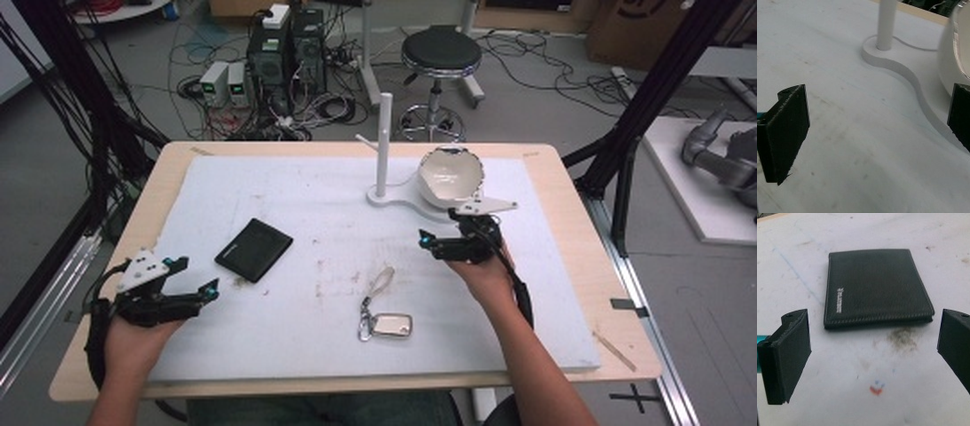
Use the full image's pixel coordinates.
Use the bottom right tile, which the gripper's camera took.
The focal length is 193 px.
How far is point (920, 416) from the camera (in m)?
0.127
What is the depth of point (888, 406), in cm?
13.3
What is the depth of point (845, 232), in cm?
30.2
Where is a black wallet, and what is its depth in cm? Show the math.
Pixel: (875, 287)
Edges: (826, 290), (922, 283)
Size in the image = sqrt((922 - 826)^2 + (290 - 283)^2) = 96 px
True size ≈ 9.6 cm
Depth = focal length * true size / size in the image = 193 * 9.6 / 96 = 19.3 cm
